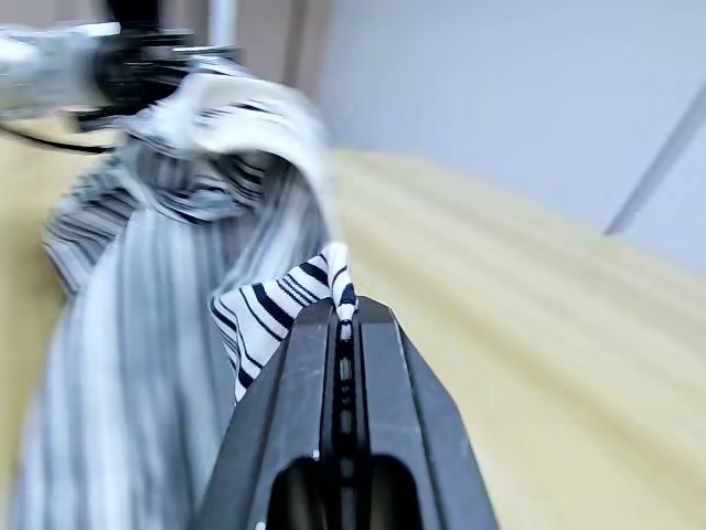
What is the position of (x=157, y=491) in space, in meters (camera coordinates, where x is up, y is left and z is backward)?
(-0.091, 0.085, -0.146)

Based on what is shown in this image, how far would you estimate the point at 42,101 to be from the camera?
252 mm

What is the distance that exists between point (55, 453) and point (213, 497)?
0.148 meters

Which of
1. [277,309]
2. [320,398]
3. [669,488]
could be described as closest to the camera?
[320,398]

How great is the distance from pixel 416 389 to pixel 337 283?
0.041 meters

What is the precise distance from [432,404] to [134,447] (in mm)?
157

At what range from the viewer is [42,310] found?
8.71 inches

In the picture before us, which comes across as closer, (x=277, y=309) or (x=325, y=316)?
(x=325, y=316)

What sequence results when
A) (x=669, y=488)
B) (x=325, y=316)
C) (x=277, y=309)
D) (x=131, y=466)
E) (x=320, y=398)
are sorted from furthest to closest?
(x=669, y=488) > (x=131, y=466) > (x=277, y=309) > (x=325, y=316) > (x=320, y=398)

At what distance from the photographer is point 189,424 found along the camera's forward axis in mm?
161

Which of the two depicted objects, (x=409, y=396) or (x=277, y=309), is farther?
(x=277, y=309)

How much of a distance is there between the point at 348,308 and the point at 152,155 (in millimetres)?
176

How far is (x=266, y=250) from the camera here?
0.477ft

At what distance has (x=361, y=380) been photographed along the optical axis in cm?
6.5

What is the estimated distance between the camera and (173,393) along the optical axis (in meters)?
0.166

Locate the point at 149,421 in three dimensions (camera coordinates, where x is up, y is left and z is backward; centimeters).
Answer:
(-6.6, 9.7, -16.1)

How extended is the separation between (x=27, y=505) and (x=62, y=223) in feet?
0.605

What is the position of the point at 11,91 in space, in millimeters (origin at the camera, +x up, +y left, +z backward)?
(144, 254, -241)

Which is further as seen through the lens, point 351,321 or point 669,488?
point 669,488

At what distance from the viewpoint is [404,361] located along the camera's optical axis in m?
0.068

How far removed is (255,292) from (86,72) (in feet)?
0.826

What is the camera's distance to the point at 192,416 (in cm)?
16.2

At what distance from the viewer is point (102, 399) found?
16.2cm
